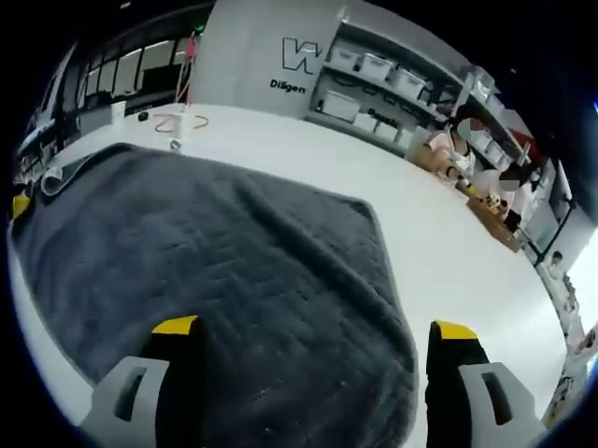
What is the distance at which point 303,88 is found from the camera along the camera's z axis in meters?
1.964

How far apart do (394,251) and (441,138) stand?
1.131 metres

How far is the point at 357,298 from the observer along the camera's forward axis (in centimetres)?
16.4

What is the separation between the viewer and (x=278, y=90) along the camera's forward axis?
6.497 feet

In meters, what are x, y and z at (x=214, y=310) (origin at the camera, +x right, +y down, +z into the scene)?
(-0.068, 0.057, 0.125)

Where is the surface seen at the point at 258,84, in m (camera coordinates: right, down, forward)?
(-0.619, -1.842, 1.908)

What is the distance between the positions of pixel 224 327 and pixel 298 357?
0.182ft

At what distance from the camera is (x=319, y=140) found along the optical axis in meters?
0.593

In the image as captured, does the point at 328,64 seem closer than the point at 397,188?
No

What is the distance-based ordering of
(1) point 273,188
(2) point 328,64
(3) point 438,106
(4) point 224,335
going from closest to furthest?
(4) point 224,335
(1) point 273,188
(2) point 328,64
(3) point 438,106

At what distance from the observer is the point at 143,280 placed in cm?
11.6

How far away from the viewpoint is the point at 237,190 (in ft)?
0.785

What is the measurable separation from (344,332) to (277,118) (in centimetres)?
84.2

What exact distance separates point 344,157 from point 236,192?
0.375 meters

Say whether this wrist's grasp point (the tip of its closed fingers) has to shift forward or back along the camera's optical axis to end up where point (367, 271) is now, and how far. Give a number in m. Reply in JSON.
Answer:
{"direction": "forward", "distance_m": 0.072}

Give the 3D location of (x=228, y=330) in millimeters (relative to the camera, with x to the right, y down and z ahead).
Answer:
(-55, 69, 117)

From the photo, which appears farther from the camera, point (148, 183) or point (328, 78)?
point (328, 78)

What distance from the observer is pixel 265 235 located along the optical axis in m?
0.199

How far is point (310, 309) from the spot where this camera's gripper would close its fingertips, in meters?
0.026

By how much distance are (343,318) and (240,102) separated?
8.823 feet

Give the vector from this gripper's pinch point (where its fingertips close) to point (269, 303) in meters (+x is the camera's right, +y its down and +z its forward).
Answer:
(-0.041, 0.000, 0.016)

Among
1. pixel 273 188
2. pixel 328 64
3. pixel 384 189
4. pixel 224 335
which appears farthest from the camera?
pixel 328 64

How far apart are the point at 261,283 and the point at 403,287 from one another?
0.506ft

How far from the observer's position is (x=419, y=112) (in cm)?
198.7

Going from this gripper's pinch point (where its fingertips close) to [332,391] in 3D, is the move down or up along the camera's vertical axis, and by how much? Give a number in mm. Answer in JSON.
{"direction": "down", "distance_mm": 54}

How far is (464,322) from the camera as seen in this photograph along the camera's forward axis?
179 mm

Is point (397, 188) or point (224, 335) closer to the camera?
point (224, 335)
